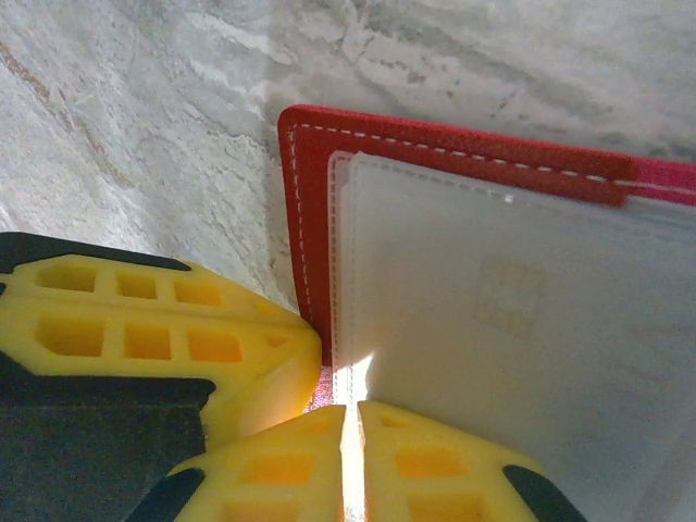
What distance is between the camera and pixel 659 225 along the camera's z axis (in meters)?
0.050

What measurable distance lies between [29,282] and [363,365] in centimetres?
6.6

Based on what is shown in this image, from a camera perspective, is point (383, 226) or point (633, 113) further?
point (383, 226)

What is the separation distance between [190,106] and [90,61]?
50 millimetres

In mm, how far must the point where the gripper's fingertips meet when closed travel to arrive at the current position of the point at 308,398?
13

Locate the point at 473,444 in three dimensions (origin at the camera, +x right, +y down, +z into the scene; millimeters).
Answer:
(21, 30, 70)

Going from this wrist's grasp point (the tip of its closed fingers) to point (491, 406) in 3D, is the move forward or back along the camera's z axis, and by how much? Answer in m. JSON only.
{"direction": "back", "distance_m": 0.020}

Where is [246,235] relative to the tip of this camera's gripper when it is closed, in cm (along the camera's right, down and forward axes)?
(-2.8, -4.2, 1.8)

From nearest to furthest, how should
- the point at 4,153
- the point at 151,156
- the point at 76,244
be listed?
the point at 76,244
the point at 151,156
the point at 4,153

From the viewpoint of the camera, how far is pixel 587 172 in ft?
0.172

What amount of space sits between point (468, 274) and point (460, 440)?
0.028 meters

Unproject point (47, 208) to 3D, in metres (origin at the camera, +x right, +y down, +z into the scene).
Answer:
(-0.146, -0.026, 0.204)

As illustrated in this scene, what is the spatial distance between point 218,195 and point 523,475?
9.3 centimetres

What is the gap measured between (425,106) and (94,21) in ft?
0.352

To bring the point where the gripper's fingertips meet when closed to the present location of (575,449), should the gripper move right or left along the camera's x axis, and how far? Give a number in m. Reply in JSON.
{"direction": "right", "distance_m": 0.034}

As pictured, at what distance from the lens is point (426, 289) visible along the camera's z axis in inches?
2.88

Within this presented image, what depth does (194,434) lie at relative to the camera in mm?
68

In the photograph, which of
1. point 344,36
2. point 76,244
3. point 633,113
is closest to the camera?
point 633,113

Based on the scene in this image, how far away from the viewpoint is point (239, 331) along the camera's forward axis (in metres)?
0.088

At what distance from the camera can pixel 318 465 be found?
6.5 centimetres

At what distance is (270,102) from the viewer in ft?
0.293

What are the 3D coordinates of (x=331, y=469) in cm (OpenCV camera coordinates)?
(-0.3, 3.1, 6.4)

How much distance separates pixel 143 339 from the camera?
0.078 m

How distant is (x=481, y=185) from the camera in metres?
0.061

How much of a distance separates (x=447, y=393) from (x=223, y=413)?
0.040 metres

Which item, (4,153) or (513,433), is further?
(4,153)
